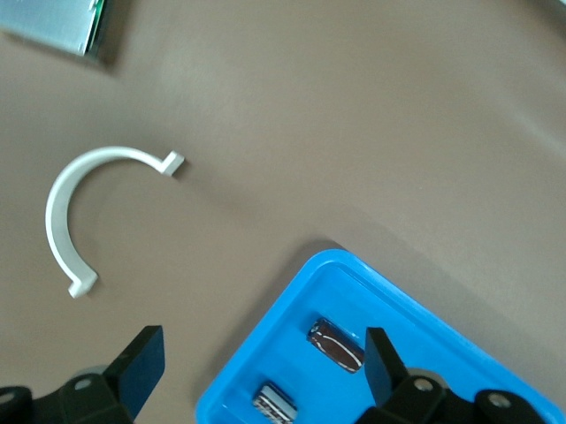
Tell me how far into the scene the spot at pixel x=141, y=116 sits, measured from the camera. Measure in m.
0.384 m

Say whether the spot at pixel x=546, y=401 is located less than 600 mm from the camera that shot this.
Yep

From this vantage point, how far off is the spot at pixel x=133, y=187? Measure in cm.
39.1 cm

